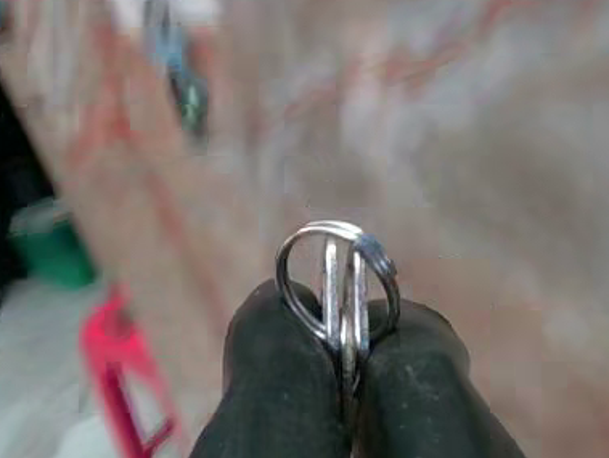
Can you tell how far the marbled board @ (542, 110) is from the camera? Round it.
12in.
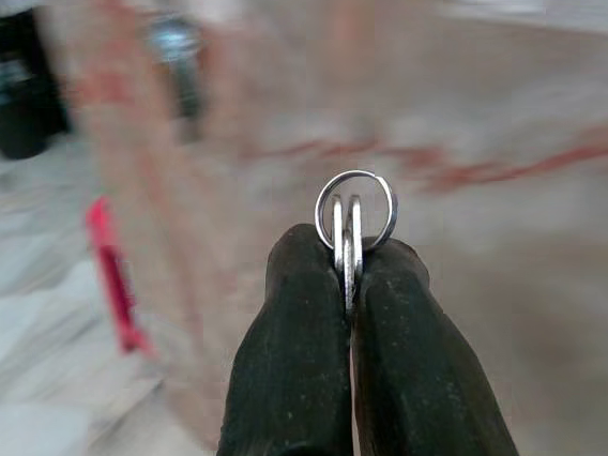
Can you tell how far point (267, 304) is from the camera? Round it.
3in.
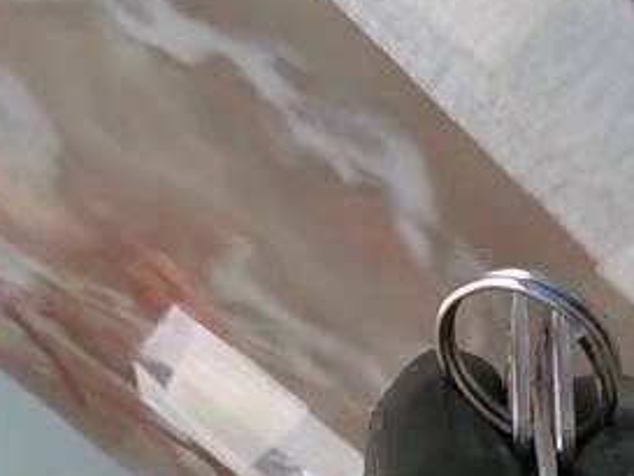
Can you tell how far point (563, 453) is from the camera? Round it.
3in.
